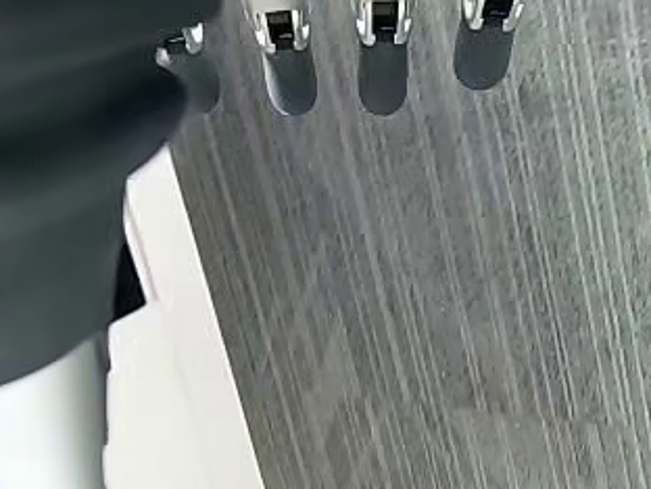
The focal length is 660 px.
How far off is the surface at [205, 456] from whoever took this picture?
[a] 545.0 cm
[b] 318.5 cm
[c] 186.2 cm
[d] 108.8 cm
d
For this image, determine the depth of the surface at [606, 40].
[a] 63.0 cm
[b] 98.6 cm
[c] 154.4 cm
a
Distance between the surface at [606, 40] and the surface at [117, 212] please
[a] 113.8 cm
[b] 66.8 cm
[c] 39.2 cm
b
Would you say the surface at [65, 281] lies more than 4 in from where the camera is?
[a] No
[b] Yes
a
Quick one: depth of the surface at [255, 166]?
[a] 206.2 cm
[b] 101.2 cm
b
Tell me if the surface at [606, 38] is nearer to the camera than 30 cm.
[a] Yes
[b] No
b
